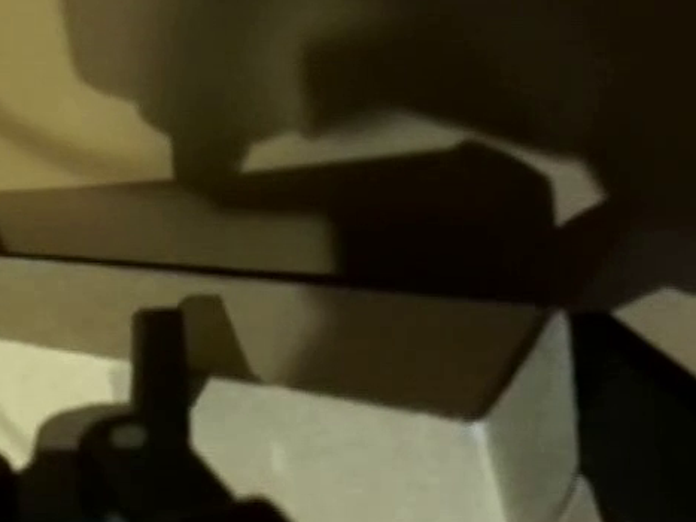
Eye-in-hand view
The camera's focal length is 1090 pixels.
Need the farther of the surface at (55,130) and the surface at (355,96) from the camera.
surface at (55,130)

6 in — is the surface at (252,30) closer than that to the camera?
No.

what is distance of the surface at (310,433) to the camera
Use inches. Number only.
6.4

In this picture, how far from the camera is the surface at (245,157) in inches? Number only.
8.5

Quick one: depth of the surface at (596,100) in inches? Number only.
7.2

distance camera the surface at (380,352)
Use inches. Number only.
6.5

